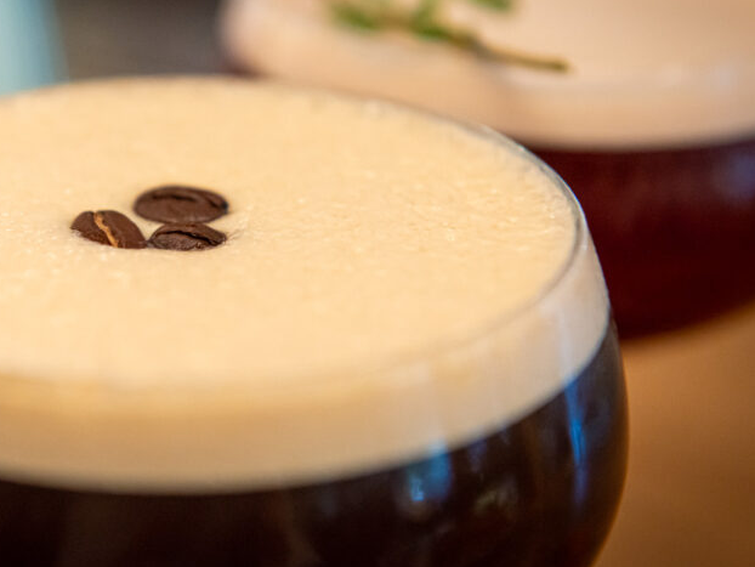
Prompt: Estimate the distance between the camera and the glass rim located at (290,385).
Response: I'd estimate 199mm.

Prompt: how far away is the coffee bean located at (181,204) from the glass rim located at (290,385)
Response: Somewhere around 46mm.

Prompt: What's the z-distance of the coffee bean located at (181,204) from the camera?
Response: 240mm from the camera.

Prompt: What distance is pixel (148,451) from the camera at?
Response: 199mm.

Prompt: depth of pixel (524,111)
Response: 282mm, roughly.

